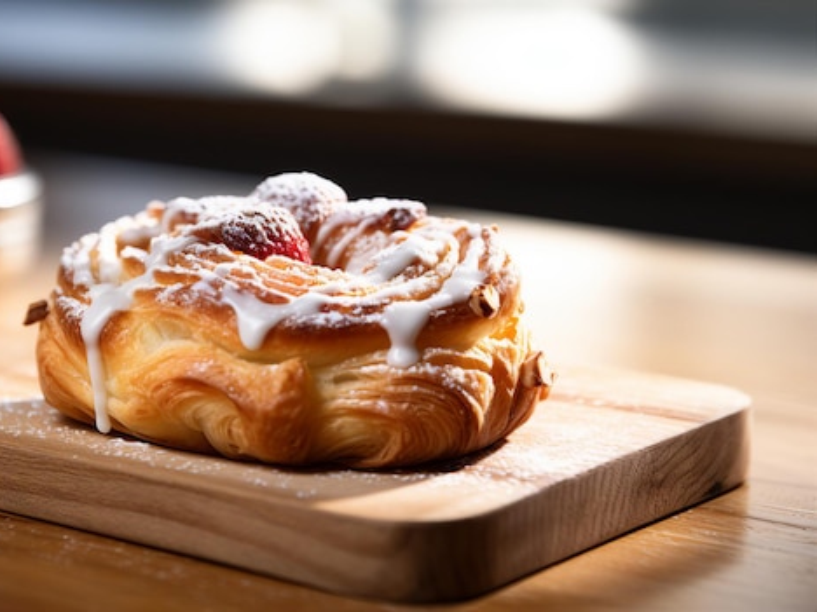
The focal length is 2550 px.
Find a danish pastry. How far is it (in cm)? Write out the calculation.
Pixel: (292, 330)
Edge pixels: (25, 319), (528, 340)
Span in the image = √((528 − 25)² + (340 − 319)²) = 503 px
Actual span ≈ 10.8 cm
Depth = focal length × actual span / span in the image = 2550 × 10.8 / 503 = 54.8 cm
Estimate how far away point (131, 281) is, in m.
0.562
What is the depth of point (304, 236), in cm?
58.0
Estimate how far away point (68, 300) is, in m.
0.575
